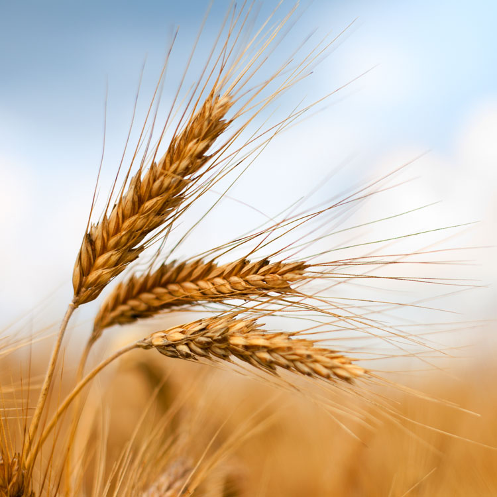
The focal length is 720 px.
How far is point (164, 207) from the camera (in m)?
0.284
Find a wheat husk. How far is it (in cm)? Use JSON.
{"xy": [252, 348], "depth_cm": 25.6}
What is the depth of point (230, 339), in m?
0.258
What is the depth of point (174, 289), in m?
0.297
